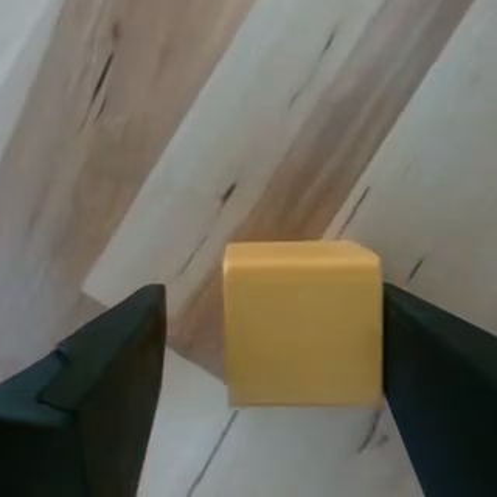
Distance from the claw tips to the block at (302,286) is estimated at 0.5 in.
